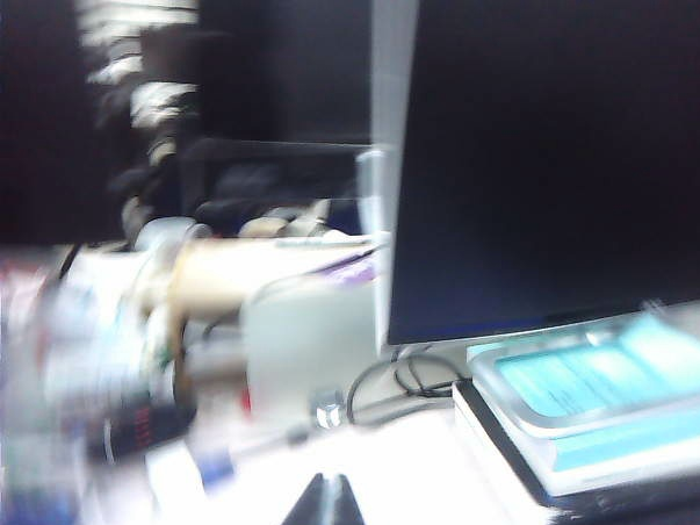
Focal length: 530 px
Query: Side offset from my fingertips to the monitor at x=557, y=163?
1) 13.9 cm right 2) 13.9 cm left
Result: 1)
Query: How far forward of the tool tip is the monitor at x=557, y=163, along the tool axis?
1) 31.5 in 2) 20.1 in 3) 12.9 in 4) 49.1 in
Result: 3)
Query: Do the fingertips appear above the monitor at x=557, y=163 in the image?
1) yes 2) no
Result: 2)
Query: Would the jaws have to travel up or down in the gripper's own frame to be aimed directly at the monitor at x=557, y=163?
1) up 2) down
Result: 2)
